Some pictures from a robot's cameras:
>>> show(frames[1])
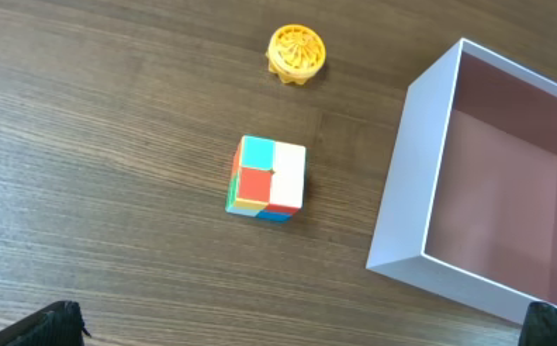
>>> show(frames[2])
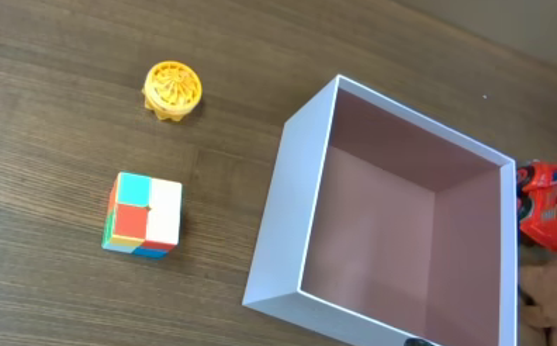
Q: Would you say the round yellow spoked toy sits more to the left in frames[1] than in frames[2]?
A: no
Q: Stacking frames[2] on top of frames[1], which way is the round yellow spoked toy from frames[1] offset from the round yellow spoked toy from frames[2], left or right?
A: right
